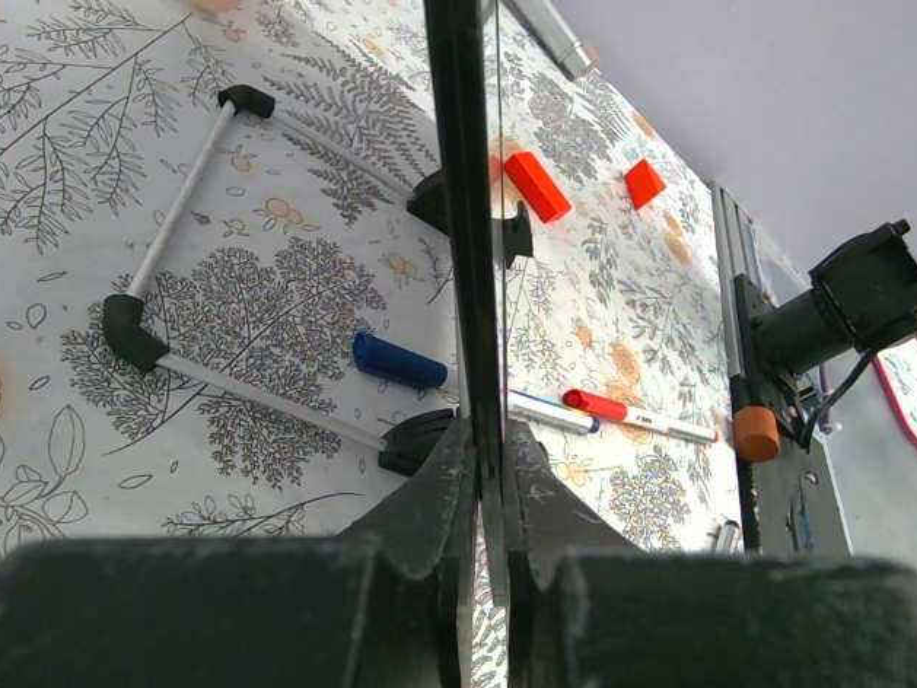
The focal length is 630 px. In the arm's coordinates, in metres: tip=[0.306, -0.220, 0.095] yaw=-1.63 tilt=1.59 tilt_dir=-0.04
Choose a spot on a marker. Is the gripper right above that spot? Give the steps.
Marker: pixel (595, 404)
Spot straight below the gripper: (320, 556)
Error right in the image ≈ 0.133 m
Error up in the image ≈ 0.119 m
Image right, in the arm's axes = (cos(yaw), sin(yaw)) = (cos(-1.63), sin(-1.63)) = (-0.059, -0.998)
Image up, in the arm's axes = (-sin(yaw), cos(yaw)) = (0.998, -0.059)
Move = error right × image right + error up × image up = 0.133 × (-0.059, -0.998) + 0.119 × (0.998, -0.059) = (0.111, -0.140) m
New position = tip + move = (0.306, -0.220) + (0.111, -0.140) = (0.417, -0.360) m
Length of the move = √(0.111² + (-0.140)²) = 0.179 m
Lined up (within 0.02 m)? 0.179 ≥ 0.02, so no
